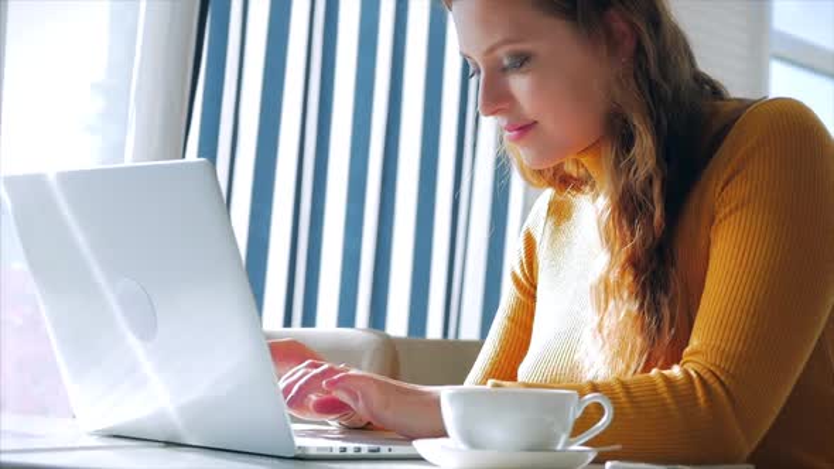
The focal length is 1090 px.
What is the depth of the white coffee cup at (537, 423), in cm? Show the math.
Edges: (441, 416), (611, 423)
Real size ≈ 11.8 cm
Size in pixels = √((611 − 441)² + (423 − 416)²) = 170 px
Distance = focal length × real size ÷ size in pixels = 1090 × 11.8 ÷ 170 = 75.7 cm
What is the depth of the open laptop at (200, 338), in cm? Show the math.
Edges: (3, 178), (415, 455)
Real size ≈ 41.6 cm
Size in pixels = √((415 − 3)² + (455 − 178)²) = 496 px
Distance = focal length × real size ÷ size in pixels = 1090 × 41.6 ÷ 496 = 91.4 cm
